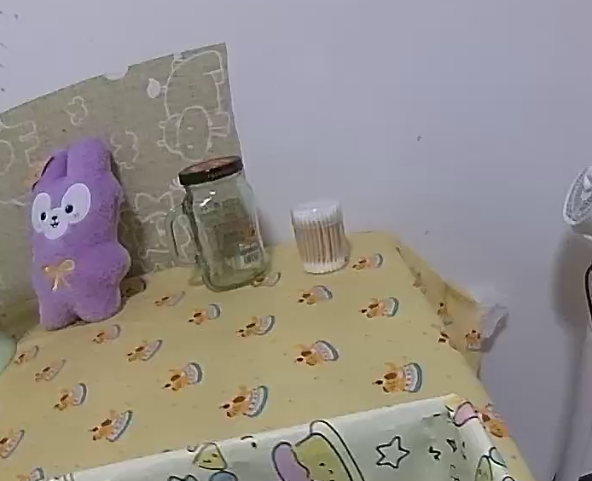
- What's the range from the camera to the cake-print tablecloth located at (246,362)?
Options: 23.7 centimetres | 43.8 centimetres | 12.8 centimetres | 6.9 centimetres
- 43.8 centimetres
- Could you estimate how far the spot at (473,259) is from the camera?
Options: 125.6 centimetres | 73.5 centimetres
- 73.5 centimetres
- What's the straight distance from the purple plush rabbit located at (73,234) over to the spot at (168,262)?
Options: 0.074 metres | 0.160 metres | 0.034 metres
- 0.160 metres
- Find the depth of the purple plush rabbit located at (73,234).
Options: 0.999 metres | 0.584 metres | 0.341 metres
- 0.584 metres
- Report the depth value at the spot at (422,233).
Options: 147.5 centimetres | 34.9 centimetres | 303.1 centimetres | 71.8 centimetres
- 71.8 centimetres
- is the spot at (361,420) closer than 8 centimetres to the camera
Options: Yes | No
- No
